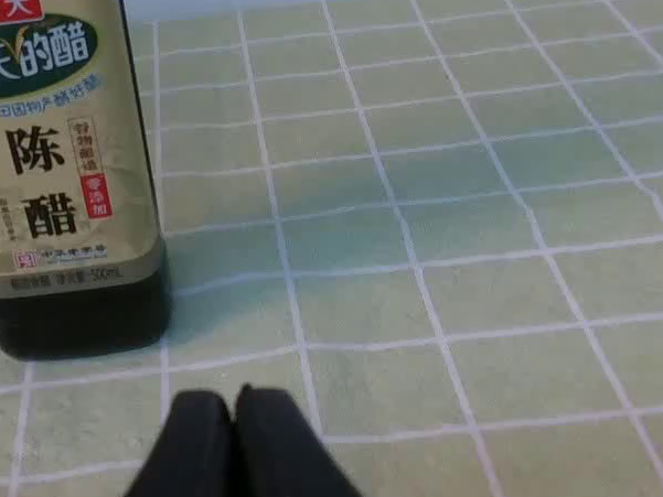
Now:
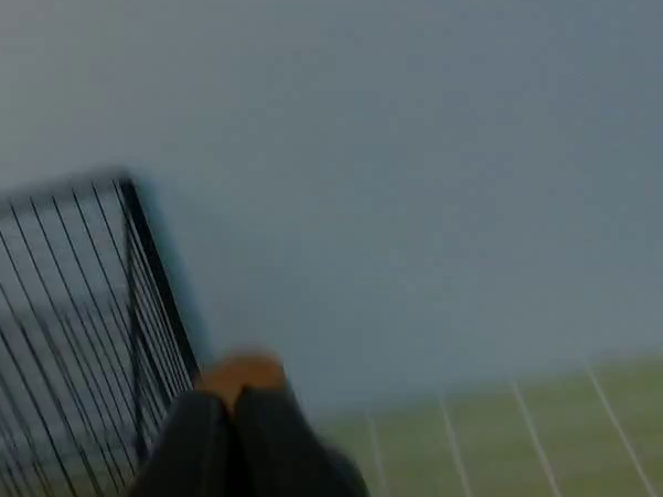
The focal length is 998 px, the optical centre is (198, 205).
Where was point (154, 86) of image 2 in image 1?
out of view
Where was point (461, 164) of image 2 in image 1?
out of view
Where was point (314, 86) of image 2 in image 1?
out of view
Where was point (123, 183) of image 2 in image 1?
out of view
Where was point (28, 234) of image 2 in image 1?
out of view
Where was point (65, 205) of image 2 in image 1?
out of view
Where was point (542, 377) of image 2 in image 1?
out of view
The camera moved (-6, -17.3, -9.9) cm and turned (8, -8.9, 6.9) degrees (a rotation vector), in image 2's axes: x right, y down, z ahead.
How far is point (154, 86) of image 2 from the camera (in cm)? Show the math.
Match in image 1: out of view, so can't triangulate
Depth ≈ 56.3 cm
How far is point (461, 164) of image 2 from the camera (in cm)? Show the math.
Match in image 1: out of view, so can't triangulate
Depth ≈ 58.7 cm
